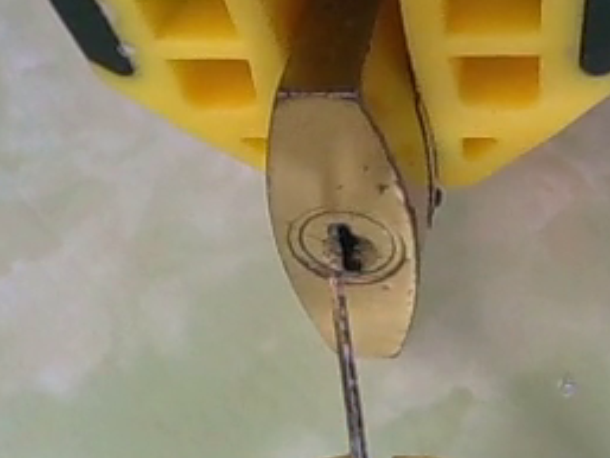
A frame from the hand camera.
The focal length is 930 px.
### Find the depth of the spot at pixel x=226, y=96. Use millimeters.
The spot at pixel x=226, y=96 sits about 118 mm away.

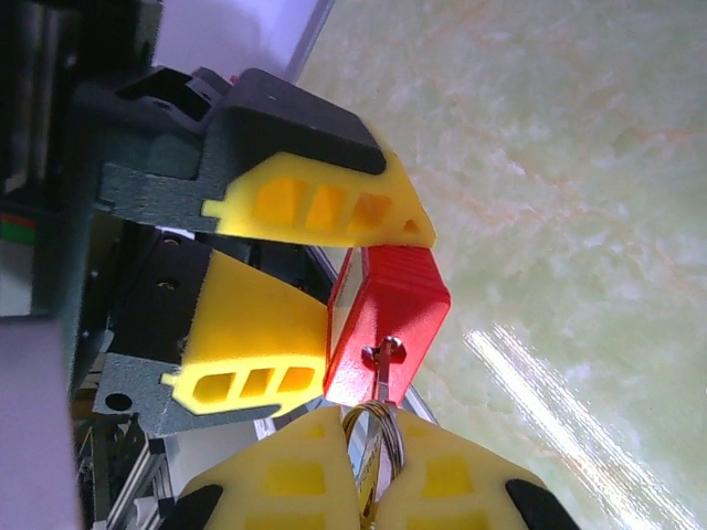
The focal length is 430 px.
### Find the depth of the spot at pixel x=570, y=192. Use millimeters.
The spot at pixel x=570, y=192 sits about 293 mm away.

